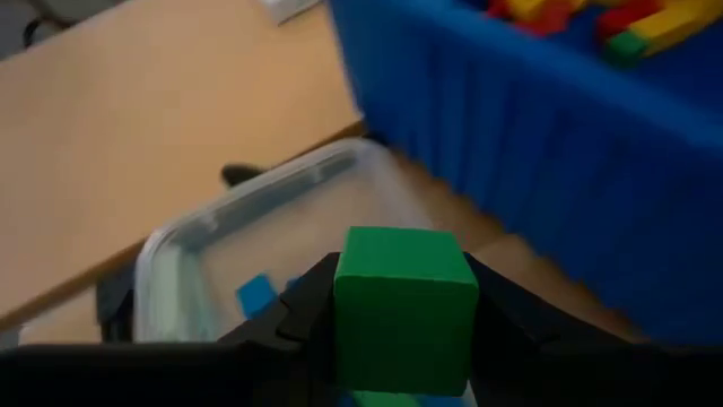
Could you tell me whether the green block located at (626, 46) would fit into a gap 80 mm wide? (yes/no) Yes
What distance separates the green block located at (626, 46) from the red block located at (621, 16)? 47 mm
